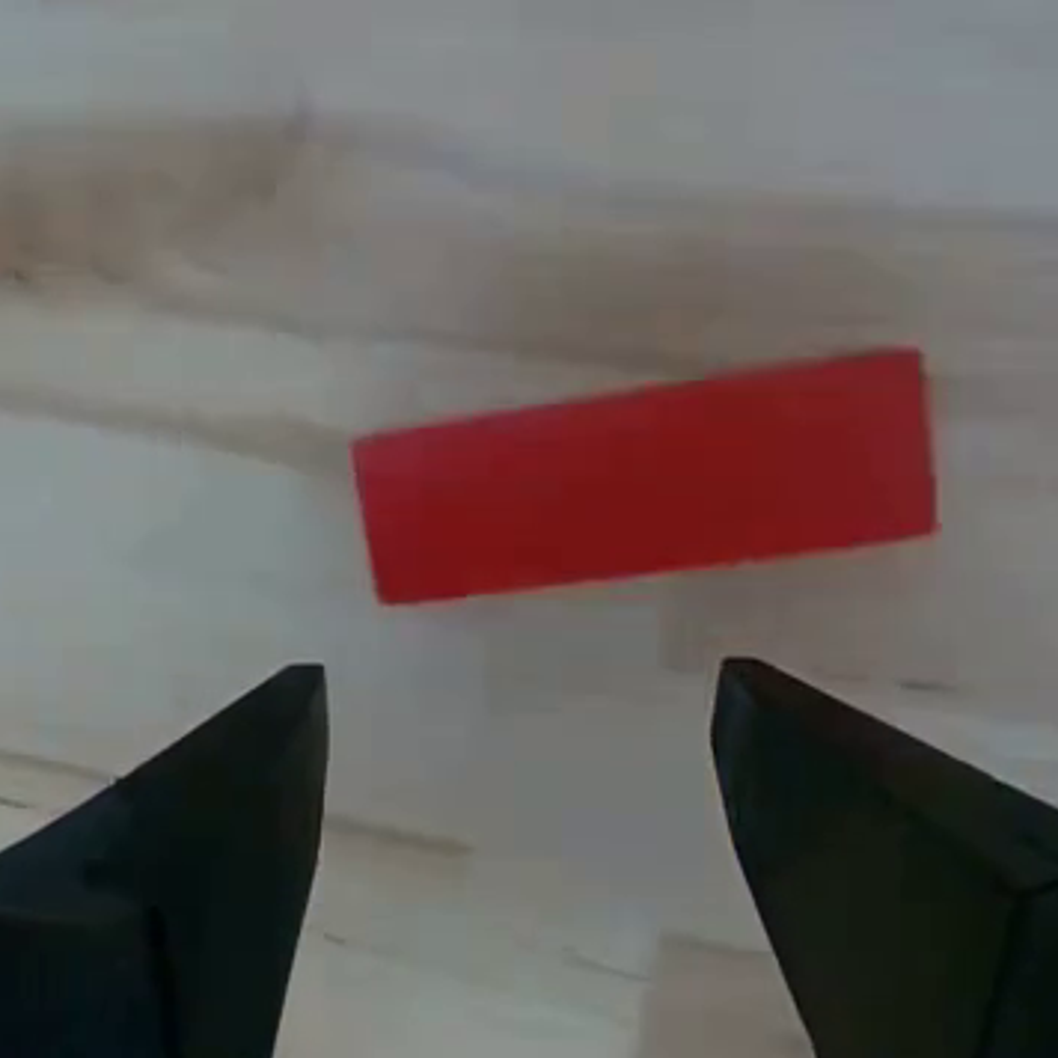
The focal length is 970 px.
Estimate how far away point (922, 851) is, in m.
0.068
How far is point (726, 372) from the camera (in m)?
0.153
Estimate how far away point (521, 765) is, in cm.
16.8
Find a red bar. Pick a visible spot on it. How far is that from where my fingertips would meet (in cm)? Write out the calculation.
Where the fingertips would meet: at (521, 705), depth ≈ 10.9 cm
Red bar: at (649, 474), depth ≈ 14.1 cm
Forward = object depth - fingertip depth = 14.1 - 10.9 = 3.2 cm
Right of the fingertips ≈ 2.2 cm
Down from the fingertips ≈ -2.8 cm
Total distance = √(forward² + right² + down²) = √(3.2² + 2.2² + (-2.8)²) = 4.8 cm
